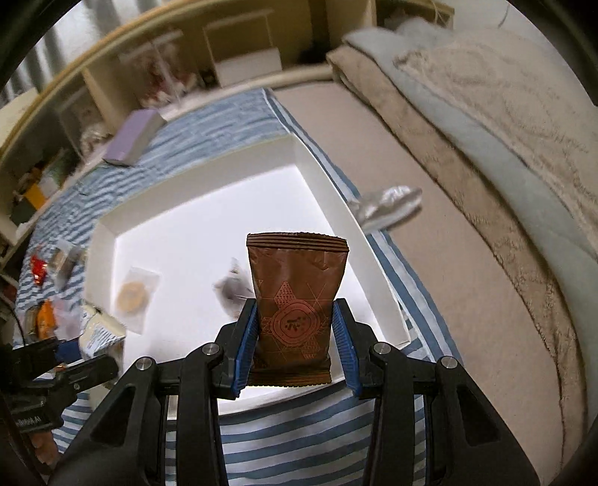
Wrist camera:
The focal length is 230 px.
[request] the depth at point [481, 186]?
[reply] About 0.227 meters.
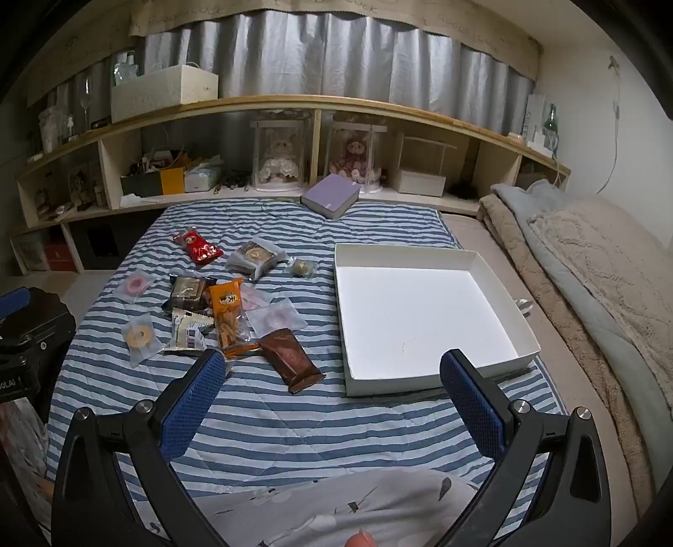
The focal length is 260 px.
[request] the depth at point [280, 298]?
[reply] About 0.405 meters.
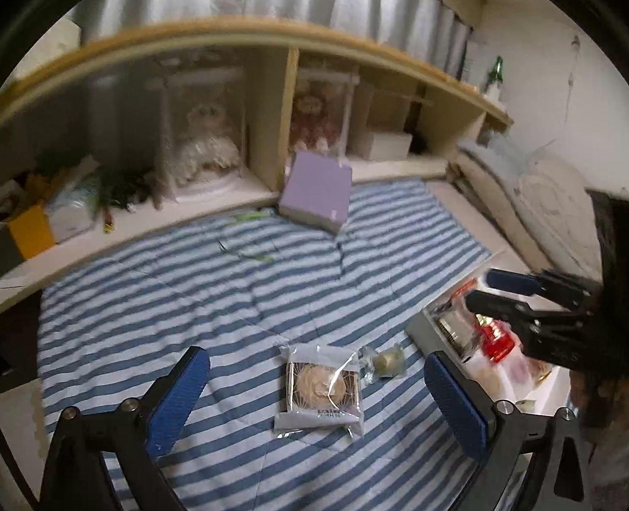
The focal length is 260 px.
[request] the depth at point [229, 288]?
[reply] About 0.307 meters.
